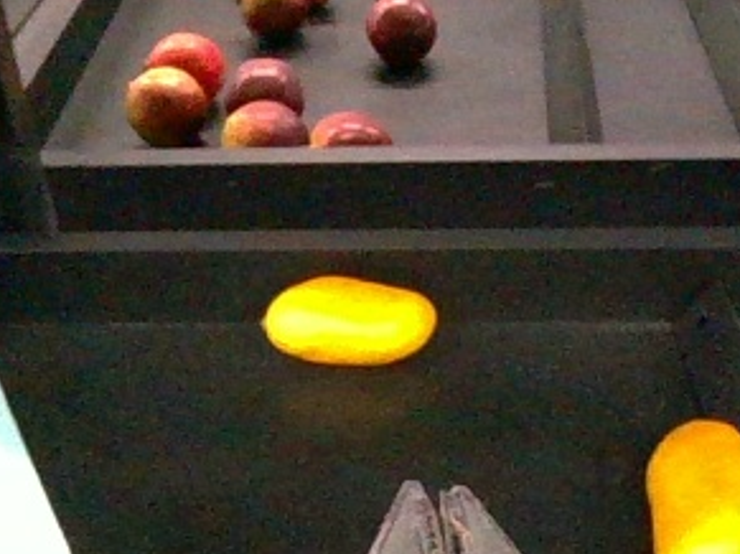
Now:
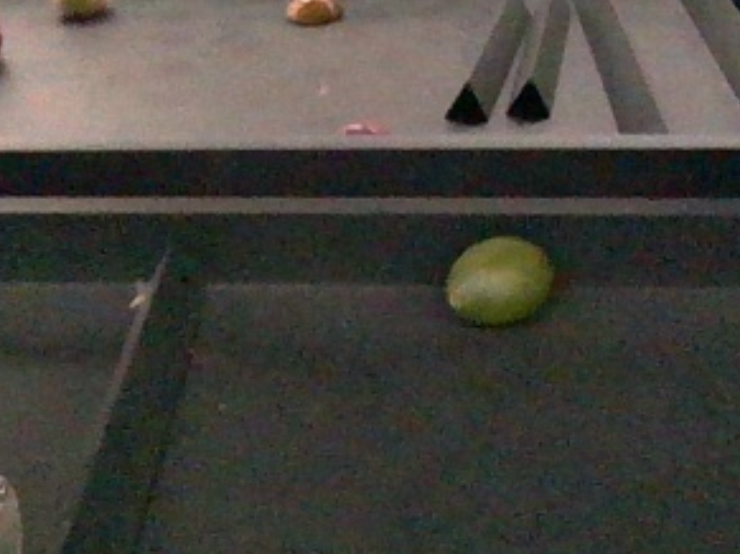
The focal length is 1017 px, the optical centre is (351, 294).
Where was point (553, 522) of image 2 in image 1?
out of view
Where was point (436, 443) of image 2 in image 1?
hidden
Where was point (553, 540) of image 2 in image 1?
out of view
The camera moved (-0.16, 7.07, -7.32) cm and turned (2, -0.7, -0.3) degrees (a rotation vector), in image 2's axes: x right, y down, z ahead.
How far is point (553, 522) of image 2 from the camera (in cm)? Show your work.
Same point in image 1: out of view, so can't triangulate
Depth by eye ≈ 63.3 cm
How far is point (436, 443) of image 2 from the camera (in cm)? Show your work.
Same point in image 1: hidden, so can't triangulate
Depth by eye ≈ 69.7 cm
